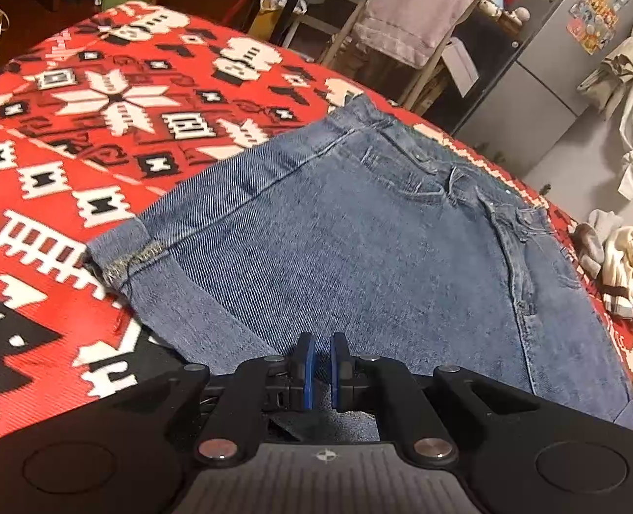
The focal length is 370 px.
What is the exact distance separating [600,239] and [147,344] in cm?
61.3

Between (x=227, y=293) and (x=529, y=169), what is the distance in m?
2.012

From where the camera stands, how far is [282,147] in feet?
0.874

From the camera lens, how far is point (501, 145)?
162.5 centimetres

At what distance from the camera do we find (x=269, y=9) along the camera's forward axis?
4.423 feet

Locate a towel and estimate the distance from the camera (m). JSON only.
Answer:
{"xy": [415, 9], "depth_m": 0.938}

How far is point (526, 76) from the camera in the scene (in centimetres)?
133.0

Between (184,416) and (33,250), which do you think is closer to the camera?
(184,416)

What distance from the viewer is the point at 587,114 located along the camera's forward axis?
1434 mm

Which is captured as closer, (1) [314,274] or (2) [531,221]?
(1) [314,274]

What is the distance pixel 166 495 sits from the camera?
0.045 meters

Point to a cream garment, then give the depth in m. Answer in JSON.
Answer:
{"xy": [631, 268], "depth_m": 0.393}

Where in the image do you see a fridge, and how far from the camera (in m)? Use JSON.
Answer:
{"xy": [562, 38], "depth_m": 1.139}

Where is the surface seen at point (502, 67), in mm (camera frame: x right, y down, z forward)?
(837, -861, 1339)

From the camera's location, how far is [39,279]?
138 millimetres

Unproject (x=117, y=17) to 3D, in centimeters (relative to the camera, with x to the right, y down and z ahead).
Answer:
(-23.9, -28.3, 31.6)

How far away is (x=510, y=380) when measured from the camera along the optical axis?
0.223 meters

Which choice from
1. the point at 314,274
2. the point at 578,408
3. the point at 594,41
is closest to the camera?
the point at 314,274

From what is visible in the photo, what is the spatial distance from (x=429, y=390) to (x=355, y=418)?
0.081 m

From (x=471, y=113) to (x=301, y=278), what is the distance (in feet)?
5.459
